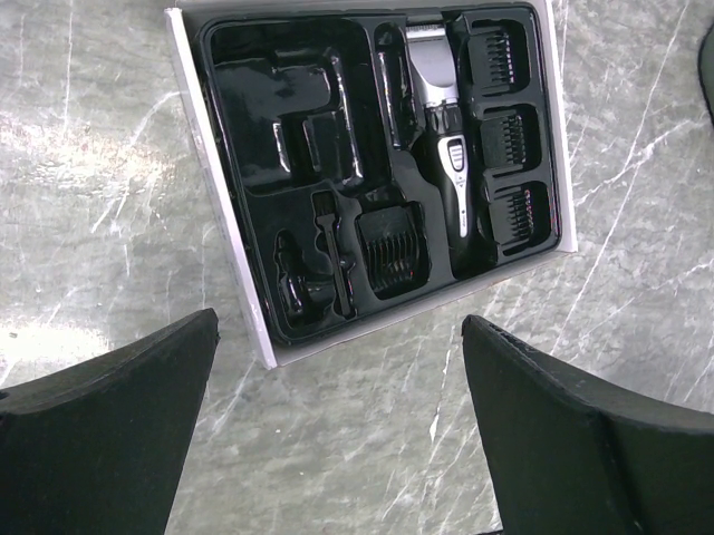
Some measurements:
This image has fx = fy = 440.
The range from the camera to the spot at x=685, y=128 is 51 centimeters.
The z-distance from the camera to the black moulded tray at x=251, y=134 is 29 centimeters.
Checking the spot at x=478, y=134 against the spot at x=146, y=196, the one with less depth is the spot at x=146, y=196.
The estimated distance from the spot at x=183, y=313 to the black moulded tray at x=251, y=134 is 13 centimeters.
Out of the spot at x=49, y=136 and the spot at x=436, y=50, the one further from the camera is the spot at x=436, y=50.
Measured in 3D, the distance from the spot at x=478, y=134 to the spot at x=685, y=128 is 36 centimeters.
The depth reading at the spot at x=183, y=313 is 30 centimeters.
